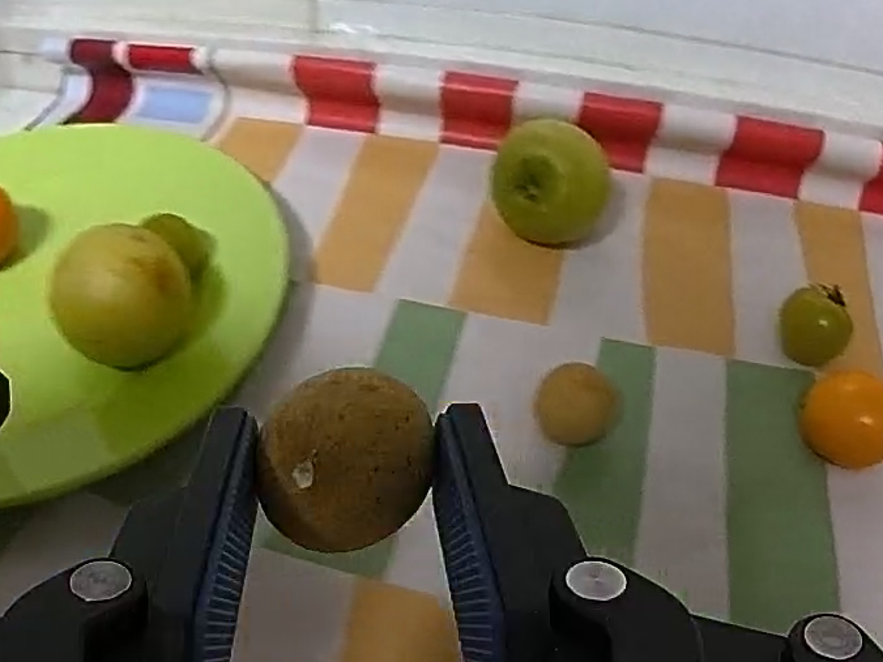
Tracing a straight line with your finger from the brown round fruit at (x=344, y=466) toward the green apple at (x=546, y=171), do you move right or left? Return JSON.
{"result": "right"}

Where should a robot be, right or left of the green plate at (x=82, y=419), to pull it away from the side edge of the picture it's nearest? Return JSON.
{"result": "right"}

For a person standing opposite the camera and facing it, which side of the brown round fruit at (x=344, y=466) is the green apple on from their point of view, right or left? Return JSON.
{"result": "left"}

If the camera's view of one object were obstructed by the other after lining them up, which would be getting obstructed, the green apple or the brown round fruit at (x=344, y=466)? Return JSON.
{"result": "the green apple"}

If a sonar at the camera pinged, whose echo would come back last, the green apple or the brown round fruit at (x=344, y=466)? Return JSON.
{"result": "the green apple"}

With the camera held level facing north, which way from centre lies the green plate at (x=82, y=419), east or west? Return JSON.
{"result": "west"}

